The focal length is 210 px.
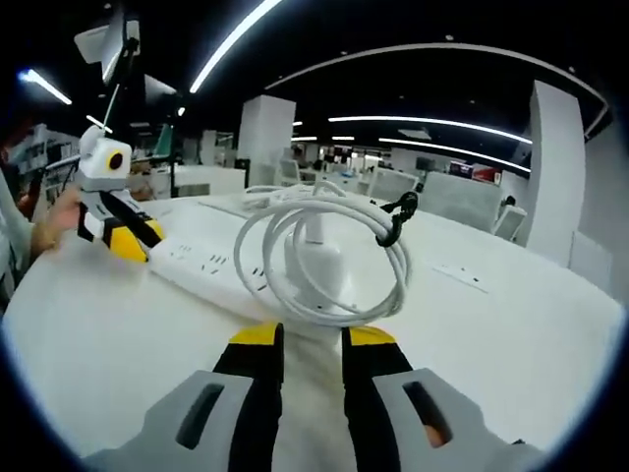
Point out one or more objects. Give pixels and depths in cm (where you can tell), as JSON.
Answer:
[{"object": "strip", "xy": [201, 266]}, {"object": "white charger", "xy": [314, 266], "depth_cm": 12.8}, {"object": "coiled white cable", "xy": [393, 265]}, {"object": "flush socket panel", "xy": [462, 278], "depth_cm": 24.3}]

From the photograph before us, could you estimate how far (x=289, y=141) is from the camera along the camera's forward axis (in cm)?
461.3

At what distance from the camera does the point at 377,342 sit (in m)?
0.08

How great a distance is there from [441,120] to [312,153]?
130.64 inches

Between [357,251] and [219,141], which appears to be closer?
[357,251]

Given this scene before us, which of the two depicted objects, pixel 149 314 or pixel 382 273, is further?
pixel 382 273

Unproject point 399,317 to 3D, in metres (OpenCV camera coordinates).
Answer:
(0.077, 0.073, 0.166)

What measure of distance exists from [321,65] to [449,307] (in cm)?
374.1

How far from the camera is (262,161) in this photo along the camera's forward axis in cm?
435.5

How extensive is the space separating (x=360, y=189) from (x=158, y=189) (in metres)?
2.19

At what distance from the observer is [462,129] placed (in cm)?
321.8

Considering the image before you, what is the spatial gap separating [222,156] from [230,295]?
18.472 feet

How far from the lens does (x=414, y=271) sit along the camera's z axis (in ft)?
0.84

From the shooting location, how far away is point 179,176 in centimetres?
167.9

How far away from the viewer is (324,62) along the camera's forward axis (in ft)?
8.23

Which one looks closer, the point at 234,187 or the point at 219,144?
the point at 234,187

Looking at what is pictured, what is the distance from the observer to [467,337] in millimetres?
133

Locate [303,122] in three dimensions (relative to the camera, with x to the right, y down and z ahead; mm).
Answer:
(-273, -3059, 5062)
